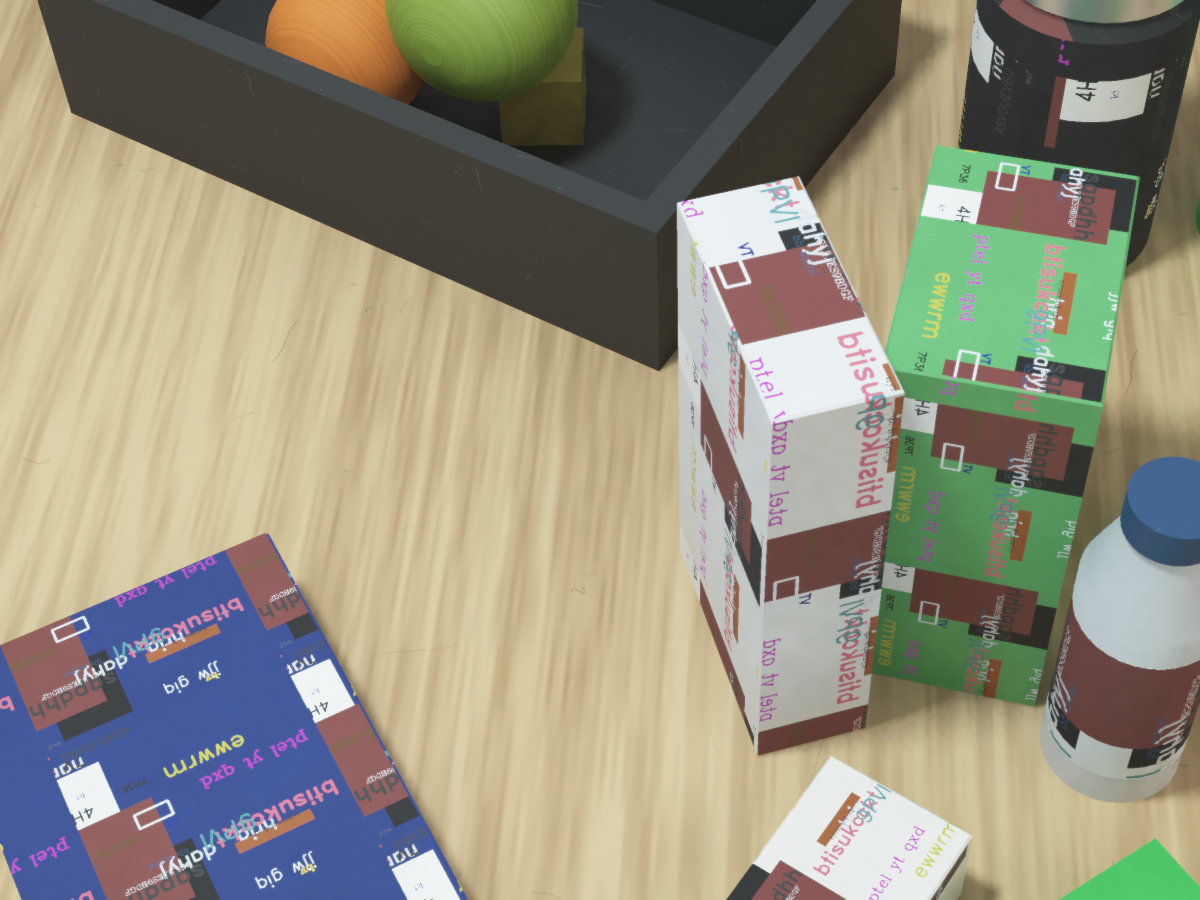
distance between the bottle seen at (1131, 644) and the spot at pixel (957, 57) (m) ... 0.381
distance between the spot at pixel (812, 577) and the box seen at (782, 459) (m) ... 0.061
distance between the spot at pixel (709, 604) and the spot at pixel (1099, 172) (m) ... 0.197
